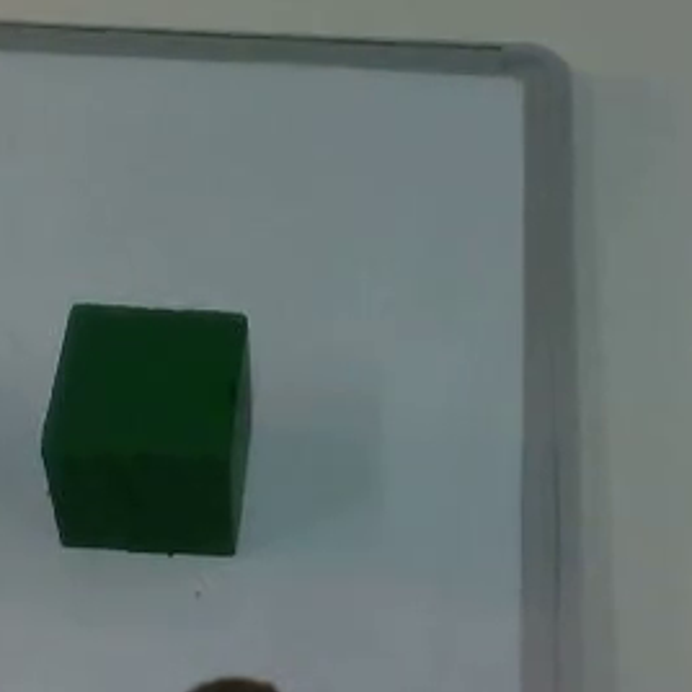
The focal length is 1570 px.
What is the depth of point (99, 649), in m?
0.416
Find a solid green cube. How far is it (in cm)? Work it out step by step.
Location: (151, 404)
Edges: (138, 551), (153, 311)
Apparent size = √((153 - 138)² + (551 - 311)²) = 240 px
Physical size ≈ 6.6 cm
Distance = focal length × physical size / apparent size = 1570 × 6.6 / 240 = 43.2 cm
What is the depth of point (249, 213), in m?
0.523
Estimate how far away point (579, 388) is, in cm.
47.6
